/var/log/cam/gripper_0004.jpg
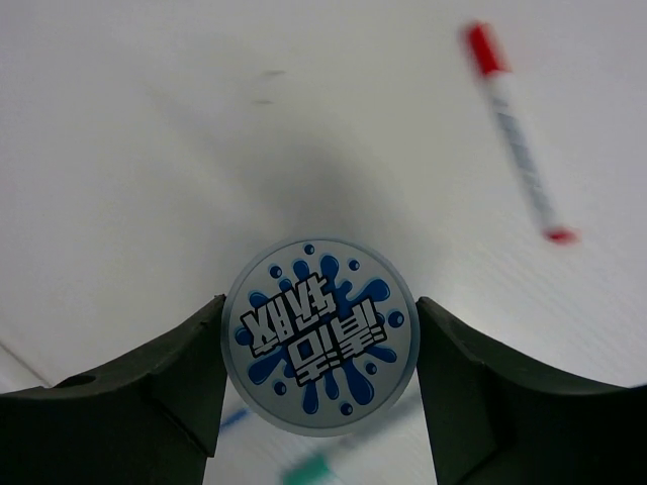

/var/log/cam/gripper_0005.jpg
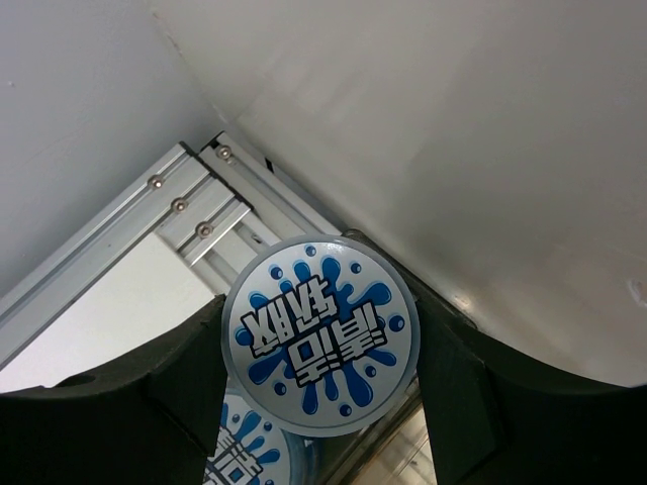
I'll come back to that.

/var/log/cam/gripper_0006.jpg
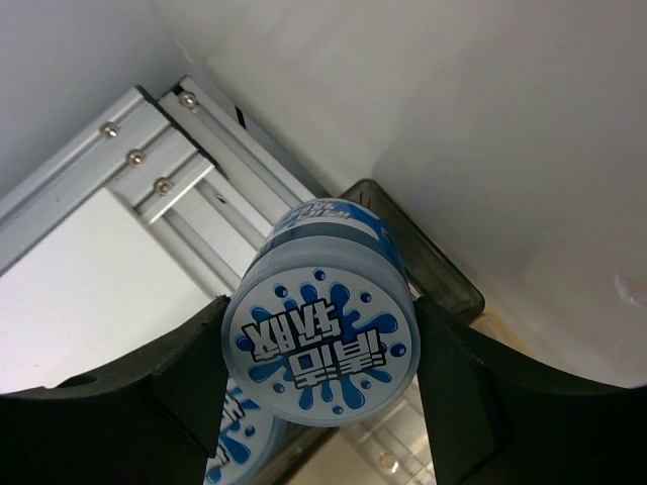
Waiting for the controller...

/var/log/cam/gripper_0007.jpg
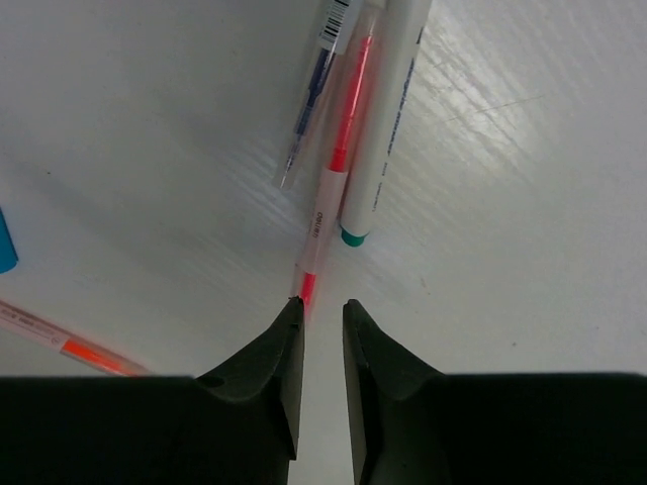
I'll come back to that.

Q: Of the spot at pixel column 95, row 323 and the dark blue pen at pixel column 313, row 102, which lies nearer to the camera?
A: The dark blue pen at pixel column 313, row 102
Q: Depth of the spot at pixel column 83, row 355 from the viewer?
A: 8.4 in
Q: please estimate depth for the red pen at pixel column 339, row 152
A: 5.8 in
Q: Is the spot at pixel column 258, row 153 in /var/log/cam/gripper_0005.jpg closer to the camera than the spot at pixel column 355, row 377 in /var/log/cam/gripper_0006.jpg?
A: No
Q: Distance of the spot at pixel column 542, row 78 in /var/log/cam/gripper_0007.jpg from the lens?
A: 5.3 in
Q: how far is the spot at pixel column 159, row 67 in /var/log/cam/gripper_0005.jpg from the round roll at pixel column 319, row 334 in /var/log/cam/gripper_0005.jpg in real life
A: 9.8 in
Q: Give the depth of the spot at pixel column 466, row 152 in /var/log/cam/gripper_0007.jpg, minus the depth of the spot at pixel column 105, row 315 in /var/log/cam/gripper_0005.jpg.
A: -4.5 in
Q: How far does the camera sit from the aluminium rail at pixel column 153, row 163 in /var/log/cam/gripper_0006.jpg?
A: 10.8 in
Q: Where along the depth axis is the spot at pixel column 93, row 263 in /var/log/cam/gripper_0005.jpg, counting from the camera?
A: 11.5 in
